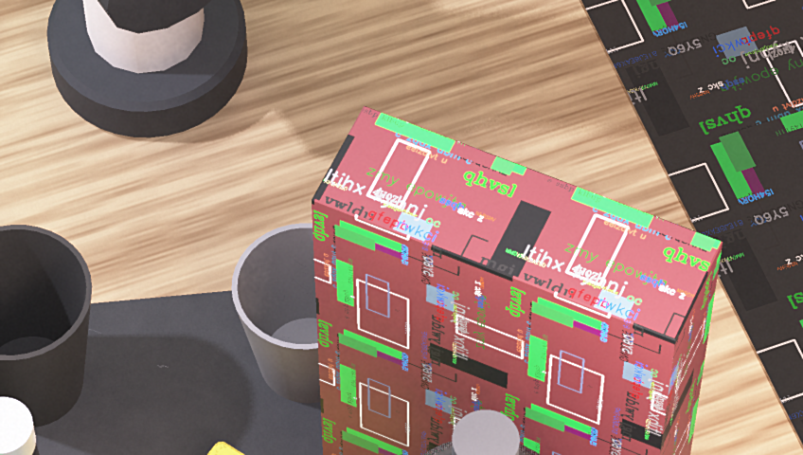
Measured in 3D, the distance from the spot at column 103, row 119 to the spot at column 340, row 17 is 16 cm.
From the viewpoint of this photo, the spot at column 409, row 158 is 156 cm away.
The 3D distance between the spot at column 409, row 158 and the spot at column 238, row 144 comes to 38 cm.
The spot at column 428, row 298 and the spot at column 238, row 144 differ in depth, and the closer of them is the spot at column 428, row 298.
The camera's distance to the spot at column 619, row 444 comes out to 161 cm.
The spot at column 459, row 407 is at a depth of 166 cm.
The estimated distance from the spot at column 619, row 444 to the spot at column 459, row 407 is 9 cm.
